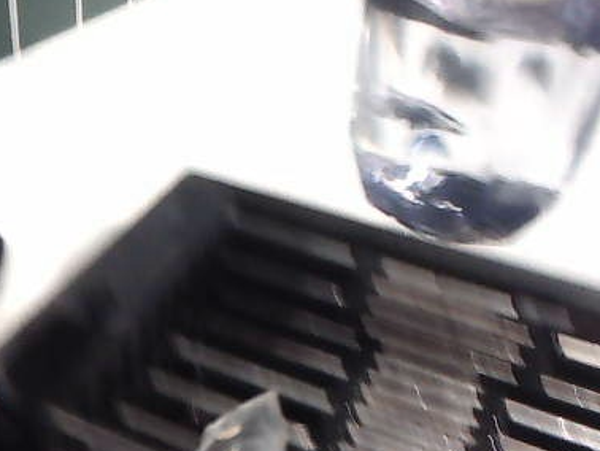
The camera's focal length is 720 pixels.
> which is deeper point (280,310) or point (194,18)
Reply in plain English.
Point (194,18) is farther.
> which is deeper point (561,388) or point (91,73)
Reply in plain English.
Point (91,73) is farther.
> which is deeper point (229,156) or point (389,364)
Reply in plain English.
Point (229,156) is farther.
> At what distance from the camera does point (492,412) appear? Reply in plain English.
I'd estimate 441 mm.
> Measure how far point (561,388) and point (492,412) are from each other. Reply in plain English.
About 42 mm apart.
